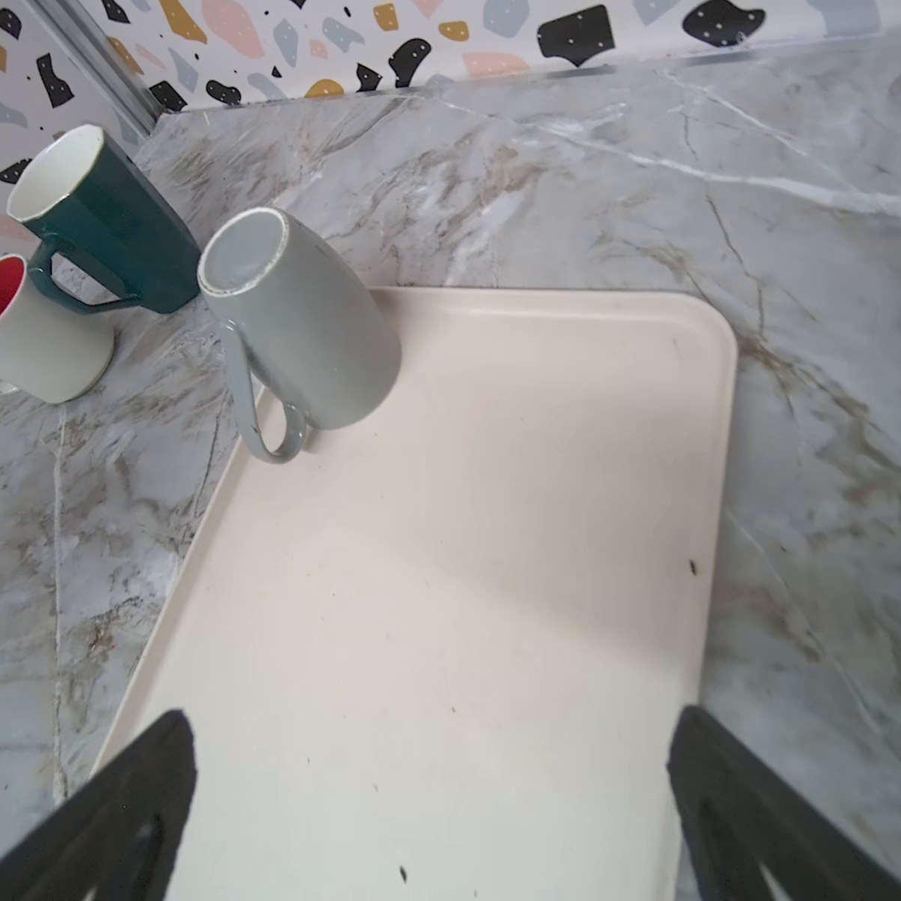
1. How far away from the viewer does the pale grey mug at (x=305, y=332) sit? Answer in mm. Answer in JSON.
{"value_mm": 251}
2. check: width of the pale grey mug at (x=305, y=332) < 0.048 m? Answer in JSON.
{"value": false}
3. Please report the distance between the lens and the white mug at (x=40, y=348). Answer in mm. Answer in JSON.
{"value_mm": 380}
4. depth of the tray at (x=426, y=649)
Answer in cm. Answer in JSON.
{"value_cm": 24.1}
